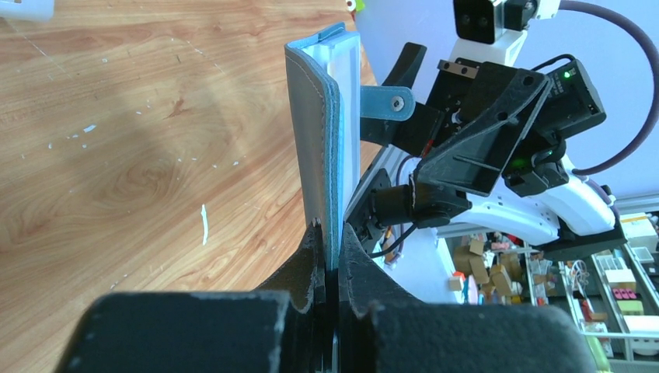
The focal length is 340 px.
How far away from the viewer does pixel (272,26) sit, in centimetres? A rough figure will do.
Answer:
43cm
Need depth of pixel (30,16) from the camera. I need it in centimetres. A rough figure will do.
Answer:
20cm
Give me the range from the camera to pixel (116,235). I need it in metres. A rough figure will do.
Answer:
0.22m
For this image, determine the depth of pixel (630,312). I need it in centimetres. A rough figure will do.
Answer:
370cm
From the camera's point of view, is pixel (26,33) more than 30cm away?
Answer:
nope
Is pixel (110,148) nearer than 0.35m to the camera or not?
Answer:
yep
